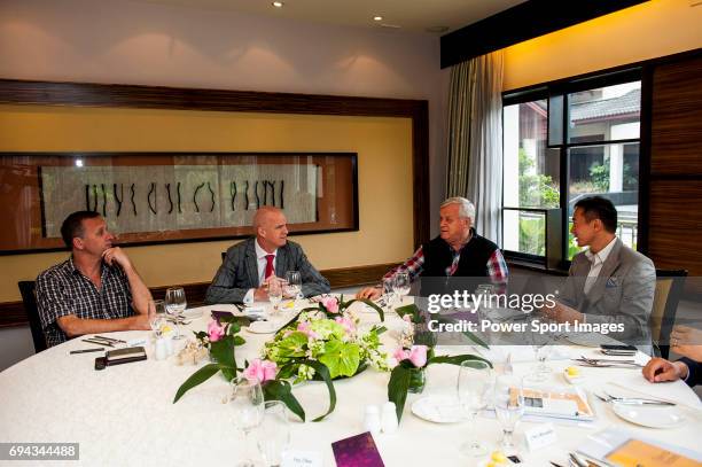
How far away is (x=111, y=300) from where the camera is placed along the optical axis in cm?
285

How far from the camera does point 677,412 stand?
1.41m

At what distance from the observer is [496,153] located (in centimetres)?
448

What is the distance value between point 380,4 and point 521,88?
4.64 feet

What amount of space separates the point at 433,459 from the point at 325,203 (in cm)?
351

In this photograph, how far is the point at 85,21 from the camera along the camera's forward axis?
3660mm

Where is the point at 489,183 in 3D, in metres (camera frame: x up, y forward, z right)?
(0.45, 4.52, 1.24)

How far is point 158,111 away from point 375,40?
2.07 meters

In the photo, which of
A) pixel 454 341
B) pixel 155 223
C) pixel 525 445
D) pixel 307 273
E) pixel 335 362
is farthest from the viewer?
pixel 155 223

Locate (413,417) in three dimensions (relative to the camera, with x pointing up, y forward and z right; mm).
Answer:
(-525, 1439, 179)

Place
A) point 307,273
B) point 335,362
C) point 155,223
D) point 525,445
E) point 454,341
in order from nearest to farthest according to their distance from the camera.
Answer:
point 525,445 → point 335,362 → point 454,341 → point 307,273 → point 155,223

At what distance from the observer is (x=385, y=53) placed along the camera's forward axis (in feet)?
15.6

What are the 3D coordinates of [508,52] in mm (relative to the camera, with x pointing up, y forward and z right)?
(1607, 4461, 1398)

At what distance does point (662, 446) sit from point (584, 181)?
3.10 meters

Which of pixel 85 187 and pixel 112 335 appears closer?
pixel 112 335

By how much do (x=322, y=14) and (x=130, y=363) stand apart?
3.27 metres

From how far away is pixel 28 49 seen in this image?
139 inches

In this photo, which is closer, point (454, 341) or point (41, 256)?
point (454, 341)

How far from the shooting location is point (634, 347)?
1995 mm

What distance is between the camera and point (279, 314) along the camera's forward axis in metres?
2.46

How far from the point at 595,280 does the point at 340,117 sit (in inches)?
107

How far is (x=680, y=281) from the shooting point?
2504 mm

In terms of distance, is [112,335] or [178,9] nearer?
[112,335]
